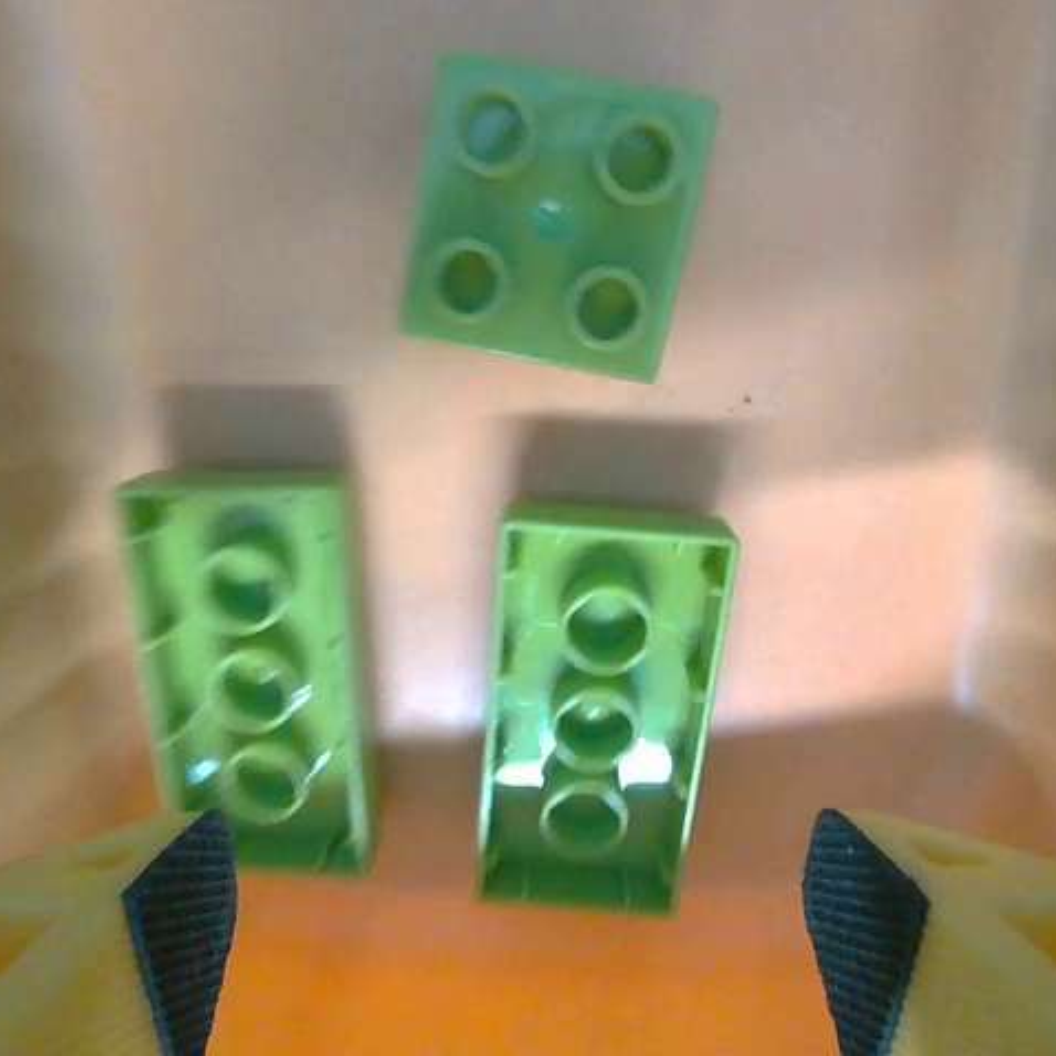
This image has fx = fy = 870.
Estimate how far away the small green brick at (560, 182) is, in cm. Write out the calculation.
Real size ≈ 3.1 cm
Edge pixels: (527, 357), (581, 75)
Size in pixels = √((581 - 527)² + (357 - 75)²) = 287 px
Distance = focal length · real size / size in pixels = 870 · 3.1 / 287 = 9.4 cm
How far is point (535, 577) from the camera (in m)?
0.123
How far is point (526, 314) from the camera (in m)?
0.101
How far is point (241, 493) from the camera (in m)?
0.119
